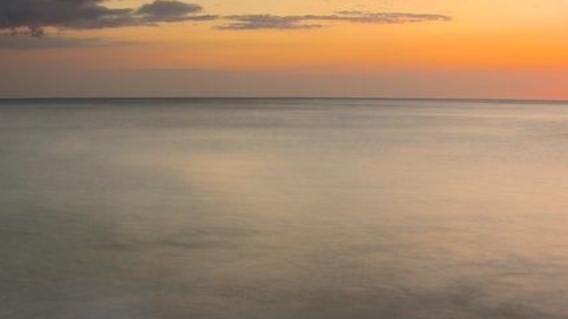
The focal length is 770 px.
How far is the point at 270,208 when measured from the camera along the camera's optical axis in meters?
16.6

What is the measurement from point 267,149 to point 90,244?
78.5 ft

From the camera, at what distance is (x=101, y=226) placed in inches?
557

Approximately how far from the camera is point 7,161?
28.5m

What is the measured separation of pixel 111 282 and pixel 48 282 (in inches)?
32.4

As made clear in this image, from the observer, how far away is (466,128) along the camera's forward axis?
60.6m

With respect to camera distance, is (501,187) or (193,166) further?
(193,166)

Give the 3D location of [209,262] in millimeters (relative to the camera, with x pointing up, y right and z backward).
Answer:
(-1512, -1086, -11108)

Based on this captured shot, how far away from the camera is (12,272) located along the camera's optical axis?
34.2 feet

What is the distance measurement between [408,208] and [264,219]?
3.50m

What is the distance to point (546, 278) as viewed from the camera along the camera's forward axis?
10.3 meters

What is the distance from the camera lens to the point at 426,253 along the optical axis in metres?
11.9

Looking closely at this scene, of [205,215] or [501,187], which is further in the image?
[501,187]

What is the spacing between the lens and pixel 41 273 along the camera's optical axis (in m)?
10.3

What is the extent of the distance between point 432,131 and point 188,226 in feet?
145

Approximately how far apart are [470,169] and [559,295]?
56.8ft

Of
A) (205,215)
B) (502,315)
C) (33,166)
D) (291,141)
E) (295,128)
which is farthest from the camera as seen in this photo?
(295,128)

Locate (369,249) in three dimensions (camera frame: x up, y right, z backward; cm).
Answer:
(-144, 135, -1218)

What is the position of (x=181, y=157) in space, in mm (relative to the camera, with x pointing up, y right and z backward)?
(53, -4187, -31552)

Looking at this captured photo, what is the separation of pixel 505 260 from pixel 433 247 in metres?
1.33

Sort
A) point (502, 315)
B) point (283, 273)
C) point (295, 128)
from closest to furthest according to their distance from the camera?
point (502, 315) → point (283, 273) → point (295, 128)

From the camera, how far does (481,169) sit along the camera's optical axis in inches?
1041

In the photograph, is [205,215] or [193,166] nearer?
[205,215]
